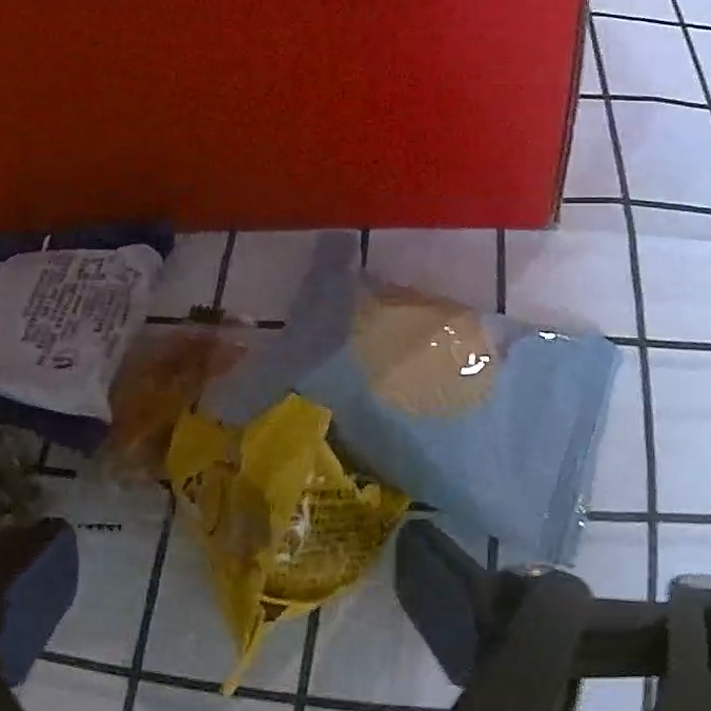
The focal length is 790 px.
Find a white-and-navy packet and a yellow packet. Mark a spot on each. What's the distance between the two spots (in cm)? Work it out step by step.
White-and-navy packet: pixel (44, 334), depth ≈ 19.3 cm
Yellow packet: pixel (281, 509), depth ≈ 14.3 cm
Difference across the image ≈ 6.6 cm
Depth difference = 19.3 - 14.3 = 5.0 cm
Distance = sqrt(difference across the image^2 + depth difference^2) = sqrt(6.6^2 + 5.0^2) = 8.3 cm
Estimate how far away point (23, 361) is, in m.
0.187
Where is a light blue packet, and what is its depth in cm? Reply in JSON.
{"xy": [466, 414], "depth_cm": 17.1}
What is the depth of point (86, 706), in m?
0.166
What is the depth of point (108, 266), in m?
0.208
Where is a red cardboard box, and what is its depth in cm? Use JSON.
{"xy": [149, 79], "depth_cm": 17.1}
